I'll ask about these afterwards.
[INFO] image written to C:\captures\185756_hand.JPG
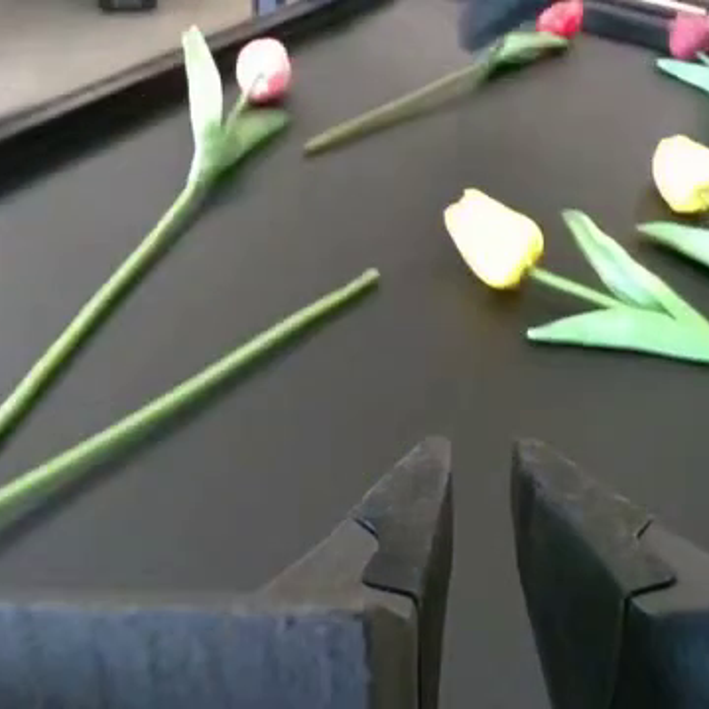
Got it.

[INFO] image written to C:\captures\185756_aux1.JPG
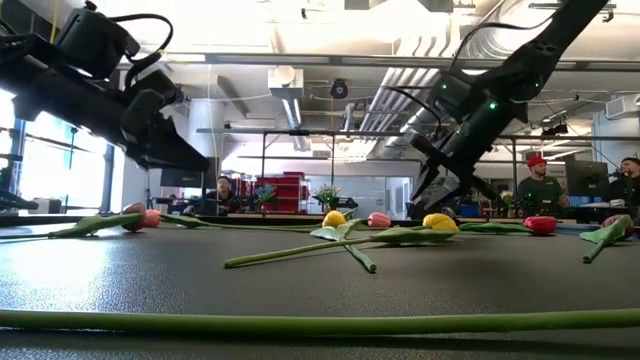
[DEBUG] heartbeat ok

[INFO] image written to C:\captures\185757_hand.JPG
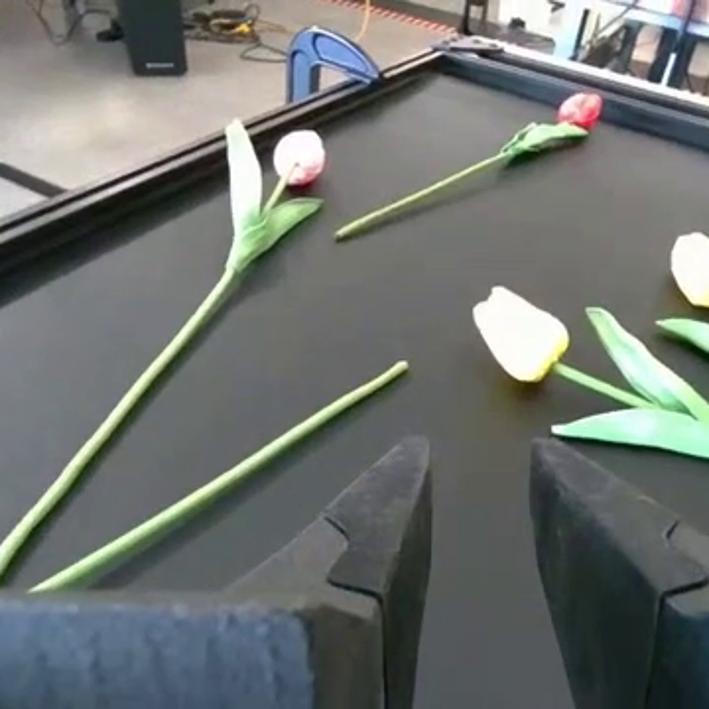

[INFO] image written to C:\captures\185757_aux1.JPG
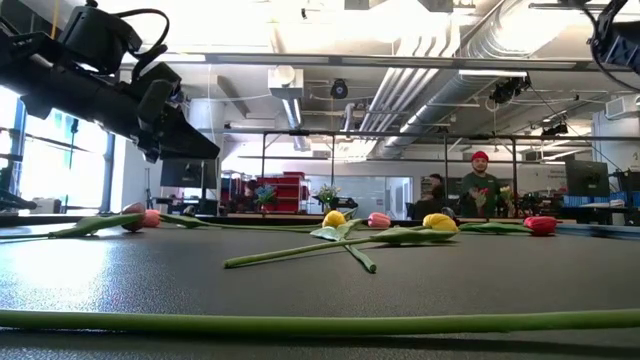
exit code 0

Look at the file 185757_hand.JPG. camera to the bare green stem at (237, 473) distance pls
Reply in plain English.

Somewhere near 23.3 centimeters.

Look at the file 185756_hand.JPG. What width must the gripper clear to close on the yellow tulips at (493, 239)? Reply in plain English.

Roughly 3.0 centimeters.

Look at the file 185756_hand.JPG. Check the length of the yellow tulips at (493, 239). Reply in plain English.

4.6 centimeters.

